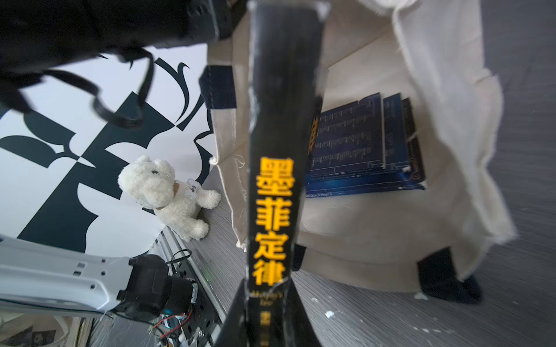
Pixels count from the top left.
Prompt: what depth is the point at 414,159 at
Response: 23.0 centimeters.

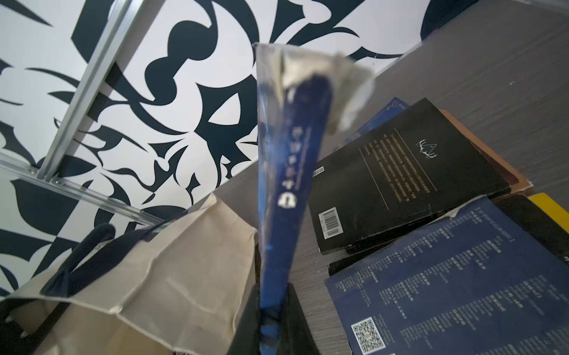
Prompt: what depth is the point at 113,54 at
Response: 40.6 centimeters.

